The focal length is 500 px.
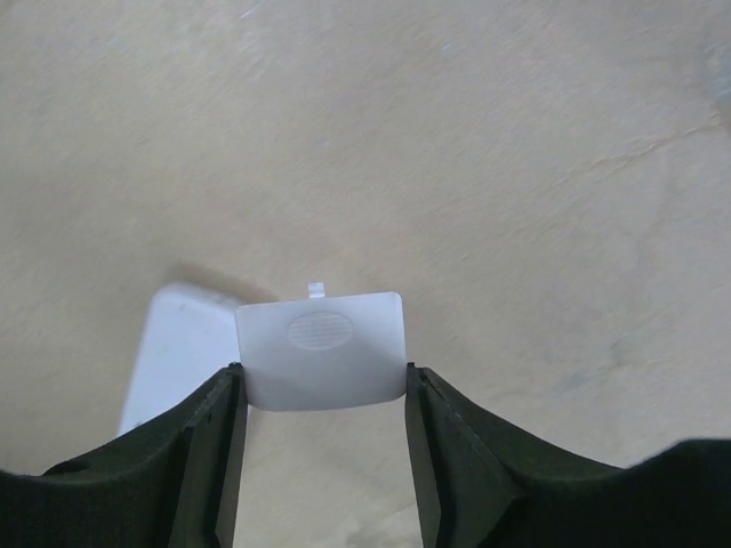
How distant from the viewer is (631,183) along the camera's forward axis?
204mm

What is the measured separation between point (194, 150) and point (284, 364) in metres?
0.107

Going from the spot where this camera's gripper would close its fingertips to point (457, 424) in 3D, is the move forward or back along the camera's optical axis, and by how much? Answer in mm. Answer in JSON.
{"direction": "back", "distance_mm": 54}

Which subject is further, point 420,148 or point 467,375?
point 467,375

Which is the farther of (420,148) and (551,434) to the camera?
(551,434)

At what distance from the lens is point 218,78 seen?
19.3cm

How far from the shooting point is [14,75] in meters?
0.192

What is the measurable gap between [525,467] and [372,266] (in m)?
0.147

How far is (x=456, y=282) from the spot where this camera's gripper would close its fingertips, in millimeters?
86

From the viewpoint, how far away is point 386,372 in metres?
0.146

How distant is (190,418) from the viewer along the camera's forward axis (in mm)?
94

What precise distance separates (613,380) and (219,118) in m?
0.203

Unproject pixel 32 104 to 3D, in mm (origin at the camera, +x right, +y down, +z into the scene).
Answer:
(-137, -70, 195)

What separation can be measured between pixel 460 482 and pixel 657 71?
0.601ft

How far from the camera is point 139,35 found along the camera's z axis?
18.9cm

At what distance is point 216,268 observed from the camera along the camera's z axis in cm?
21.1

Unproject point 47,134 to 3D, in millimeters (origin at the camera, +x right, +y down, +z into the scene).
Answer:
(-132, -58, 197)

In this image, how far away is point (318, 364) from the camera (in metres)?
0.143

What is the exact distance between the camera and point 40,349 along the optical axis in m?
0.220

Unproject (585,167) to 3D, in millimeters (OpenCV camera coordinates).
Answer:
(87, -42, 202)

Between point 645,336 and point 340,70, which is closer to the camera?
point 340,70

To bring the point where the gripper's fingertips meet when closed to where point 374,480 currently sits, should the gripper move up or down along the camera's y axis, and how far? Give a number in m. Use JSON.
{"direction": "down", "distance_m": 0.071}

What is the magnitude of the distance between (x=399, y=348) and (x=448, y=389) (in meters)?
0.031

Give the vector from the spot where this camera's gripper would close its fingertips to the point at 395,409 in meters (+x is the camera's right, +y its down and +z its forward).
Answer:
(0.025, 0.034, 0.080)

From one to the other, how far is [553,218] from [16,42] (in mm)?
228
